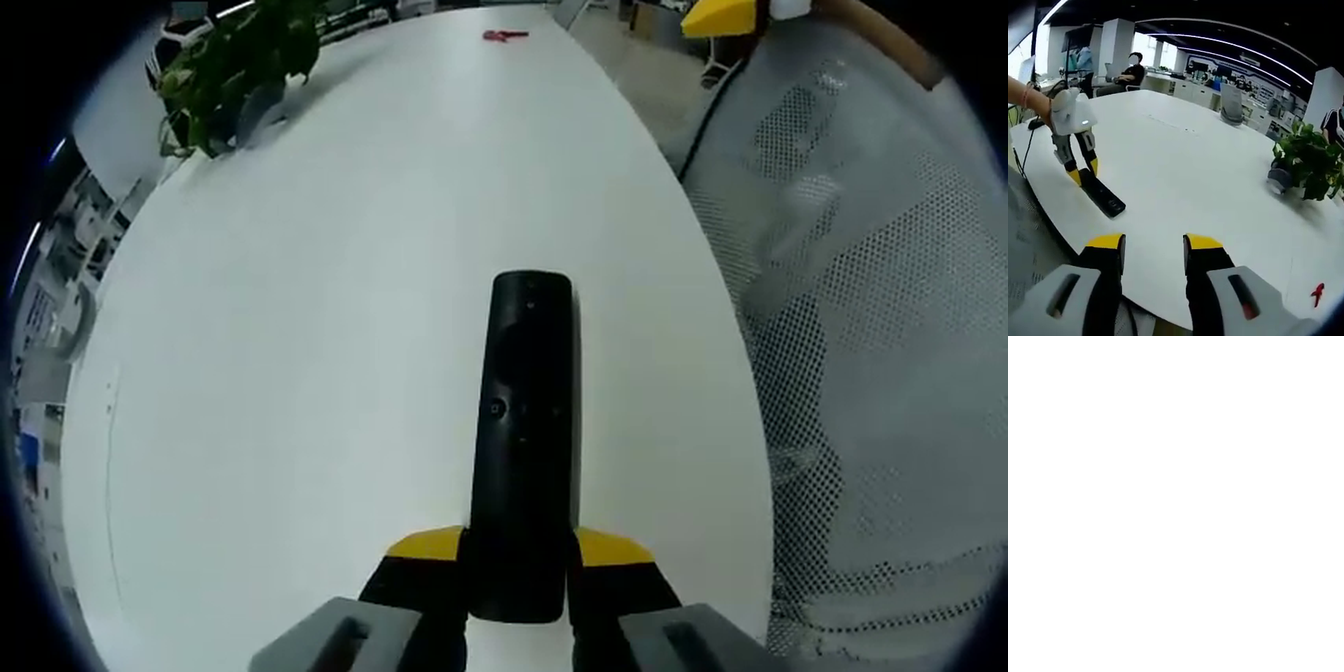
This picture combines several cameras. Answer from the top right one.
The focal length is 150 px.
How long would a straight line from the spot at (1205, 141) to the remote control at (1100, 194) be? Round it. approx. 46 centimeters
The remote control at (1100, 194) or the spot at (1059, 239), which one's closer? the spot at (1059, 239)
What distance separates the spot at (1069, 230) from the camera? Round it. approx. 20 centimeters
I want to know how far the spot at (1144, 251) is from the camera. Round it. approx. 22 centimeters
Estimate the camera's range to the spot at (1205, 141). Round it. approx. 60 centimeters
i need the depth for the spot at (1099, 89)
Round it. approx. 197 centimeters
